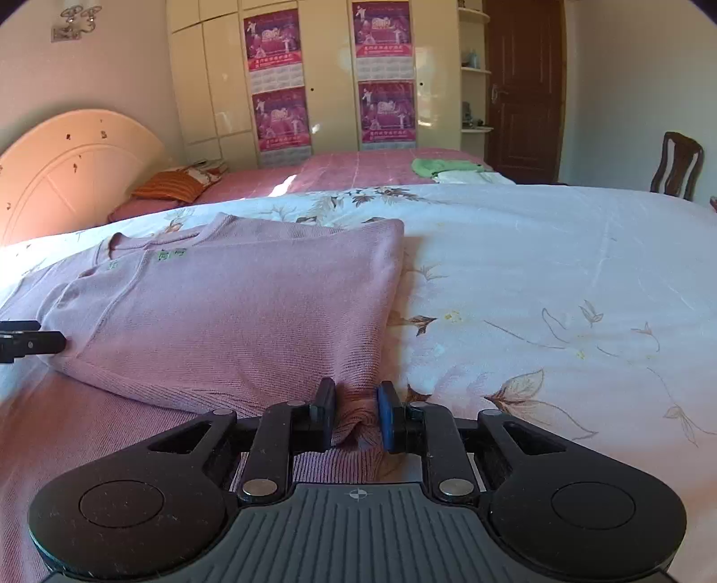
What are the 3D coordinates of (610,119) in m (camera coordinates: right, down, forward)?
(1.956, -1.489, 1.724)

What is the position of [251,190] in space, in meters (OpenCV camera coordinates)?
(-0.513, -0.566, 1.453)

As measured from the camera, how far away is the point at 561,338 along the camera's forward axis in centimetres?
16.6

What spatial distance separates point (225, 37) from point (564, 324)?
8.288ft

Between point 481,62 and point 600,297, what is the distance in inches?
109.08

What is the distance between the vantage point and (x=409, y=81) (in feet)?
6.055

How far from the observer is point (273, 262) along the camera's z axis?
0.251m

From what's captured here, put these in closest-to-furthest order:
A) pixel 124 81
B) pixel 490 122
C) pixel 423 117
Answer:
1. pixel 124 81
2. pixel 423 117
3. pixel 490 122

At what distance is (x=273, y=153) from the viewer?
2126 millimetres

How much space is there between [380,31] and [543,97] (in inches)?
61.88

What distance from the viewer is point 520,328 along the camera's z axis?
17.7 cm

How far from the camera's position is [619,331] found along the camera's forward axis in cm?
16.4

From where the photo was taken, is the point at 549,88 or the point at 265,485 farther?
the point at 549,88

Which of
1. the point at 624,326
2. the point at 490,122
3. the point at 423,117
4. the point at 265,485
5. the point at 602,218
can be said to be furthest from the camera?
the point at 490,122

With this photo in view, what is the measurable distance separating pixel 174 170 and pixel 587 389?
195.5 cm

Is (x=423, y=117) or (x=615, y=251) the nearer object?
(x=615, y=251)

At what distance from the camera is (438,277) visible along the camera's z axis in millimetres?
222

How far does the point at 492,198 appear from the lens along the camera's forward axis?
33.2 centimetres

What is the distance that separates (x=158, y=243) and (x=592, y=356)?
0.402m

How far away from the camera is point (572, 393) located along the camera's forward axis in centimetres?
13.6

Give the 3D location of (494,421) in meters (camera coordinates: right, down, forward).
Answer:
(0.036, 0.030, 0.081)

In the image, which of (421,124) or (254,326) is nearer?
(254,326)

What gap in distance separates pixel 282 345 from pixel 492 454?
0.430 feet
